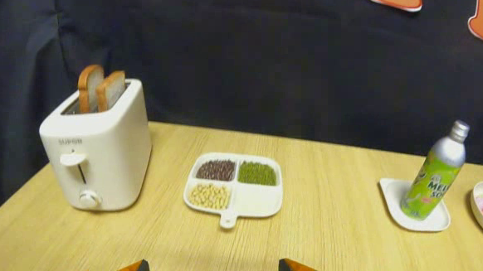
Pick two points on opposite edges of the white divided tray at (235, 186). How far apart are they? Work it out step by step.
True size ≈ 16.0 cm
Opposite edges: (185, 187), (282, 196)
Apparent size = √((282 − 185)² + (196 − 187)²) = 97 px
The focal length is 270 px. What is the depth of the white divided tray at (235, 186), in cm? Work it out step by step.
Depth = focal length × true size ÷ apparent size = 270 × 16.0 ÷ 97 = 44.5 cm
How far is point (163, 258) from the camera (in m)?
0.327
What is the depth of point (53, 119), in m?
0.313
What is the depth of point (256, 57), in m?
0.605
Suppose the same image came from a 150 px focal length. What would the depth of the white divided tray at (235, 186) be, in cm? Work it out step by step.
Depth = focal length × true size ÷ apparent size = 150 × 16.0 ÷ 97 = 24.7 cm
